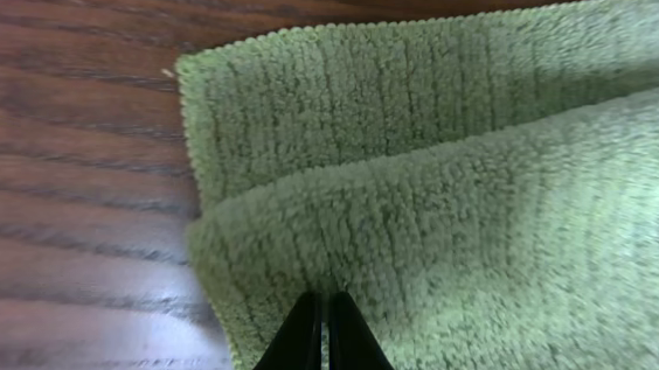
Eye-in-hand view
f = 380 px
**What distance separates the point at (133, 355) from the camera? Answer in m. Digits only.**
0.11

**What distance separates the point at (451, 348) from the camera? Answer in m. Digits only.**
0.11

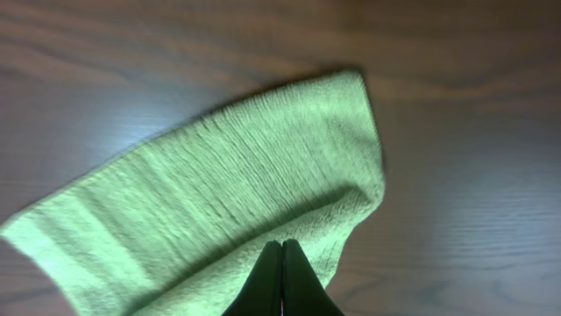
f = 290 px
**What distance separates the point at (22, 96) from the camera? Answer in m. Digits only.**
0.19

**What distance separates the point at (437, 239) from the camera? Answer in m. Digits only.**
0.27

